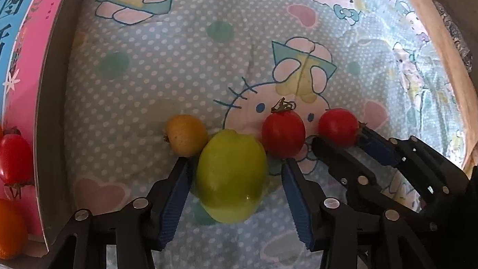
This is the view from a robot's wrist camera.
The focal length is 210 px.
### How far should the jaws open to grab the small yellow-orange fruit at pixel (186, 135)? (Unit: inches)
approximately 0.9 inches

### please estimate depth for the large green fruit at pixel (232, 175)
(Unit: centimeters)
approximately 9.8 centimeters

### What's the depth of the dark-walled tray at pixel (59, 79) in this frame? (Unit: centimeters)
approximately 9.3 centimeters

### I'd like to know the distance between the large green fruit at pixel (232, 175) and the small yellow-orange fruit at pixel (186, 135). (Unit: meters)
approximately 0.032 meters

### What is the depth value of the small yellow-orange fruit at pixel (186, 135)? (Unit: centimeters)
approximately 10.8 centimeters

